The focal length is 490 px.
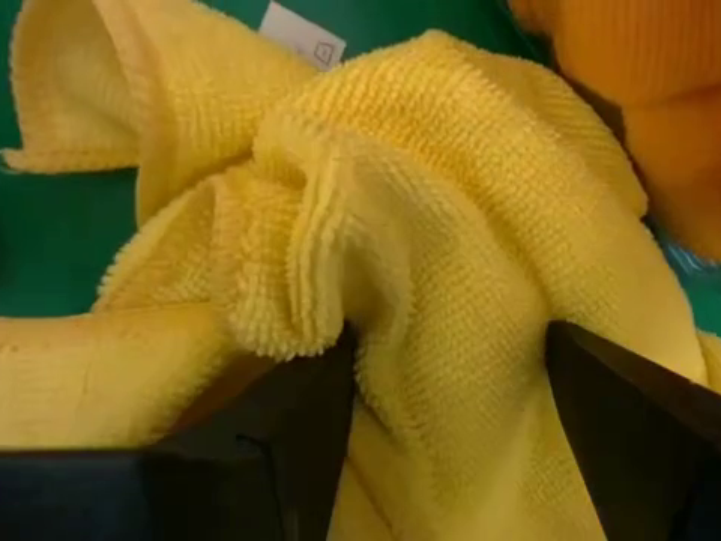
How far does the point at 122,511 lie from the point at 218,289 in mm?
50

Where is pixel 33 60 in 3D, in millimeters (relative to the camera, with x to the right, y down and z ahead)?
(-66, -42, 105)

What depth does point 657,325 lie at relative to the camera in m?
0.10

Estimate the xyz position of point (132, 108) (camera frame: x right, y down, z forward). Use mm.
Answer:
(-45, -32, 102)

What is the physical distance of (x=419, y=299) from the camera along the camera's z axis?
0.09 metres

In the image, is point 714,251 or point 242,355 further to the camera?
point 714,251

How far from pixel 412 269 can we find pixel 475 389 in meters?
0.03

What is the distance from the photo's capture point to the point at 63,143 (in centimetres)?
11.3

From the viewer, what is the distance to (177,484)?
0.04 m

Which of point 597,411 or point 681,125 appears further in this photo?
point 681,125

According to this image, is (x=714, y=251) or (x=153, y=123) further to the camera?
(x=714, y=251)

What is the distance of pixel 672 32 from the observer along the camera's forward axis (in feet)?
0.31

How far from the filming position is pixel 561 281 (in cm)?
9.6

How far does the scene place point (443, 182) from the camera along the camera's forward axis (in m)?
0.09

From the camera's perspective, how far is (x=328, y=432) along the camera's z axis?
3.30 inches

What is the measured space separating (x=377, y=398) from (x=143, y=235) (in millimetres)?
53

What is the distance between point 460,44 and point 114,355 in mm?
87
